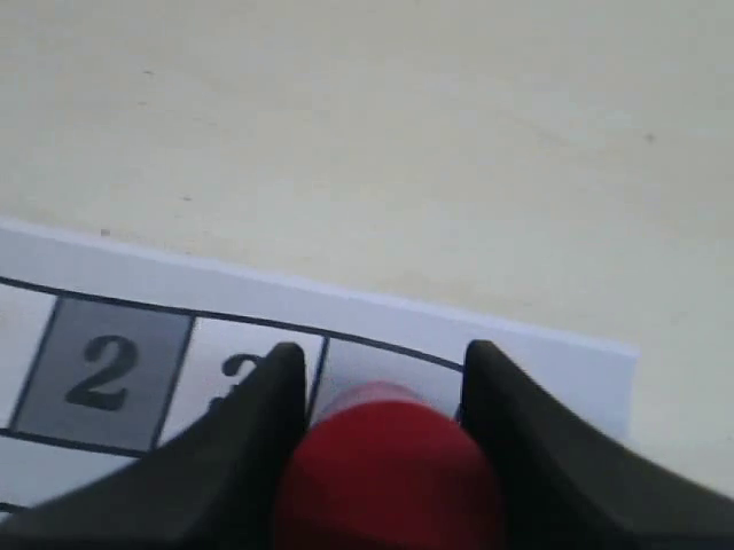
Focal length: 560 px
The camera sees pixel (218,260) at a depth of 20.0 centimetres.
The camera sees pixel (413,206) at a depth of 20.8 centimetres.
The difference in camera distance, pixel (309,287) minus pixel (618,471), is 12.9 centimetres.
From the lens, pixel (574,134) is about 21.8 centimetres away.
The z-distance from the camera to pixel (419,314) is 19.6 centimetres.
